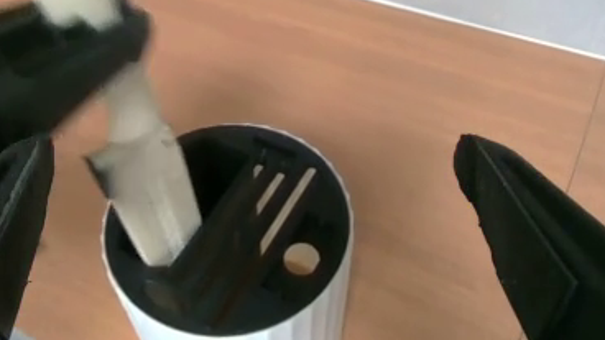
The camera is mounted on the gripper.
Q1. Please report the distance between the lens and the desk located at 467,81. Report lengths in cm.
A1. The camera sees the desk located at 467,81 at a depth of 69 cm.

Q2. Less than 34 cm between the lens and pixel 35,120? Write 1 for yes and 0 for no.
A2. 1

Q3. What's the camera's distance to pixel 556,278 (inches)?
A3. From where the picture was taken, pixel 556,278 is about 4 in away.

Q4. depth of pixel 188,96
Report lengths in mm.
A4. The z-distance from the camera to pixel 188,96 is 679 mm.

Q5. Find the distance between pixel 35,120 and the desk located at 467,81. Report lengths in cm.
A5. The real-world distance between pixel 35,120 and the desk located at 467,81 is approximately 59 cm.

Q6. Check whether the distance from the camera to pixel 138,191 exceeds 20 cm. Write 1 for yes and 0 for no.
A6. 1

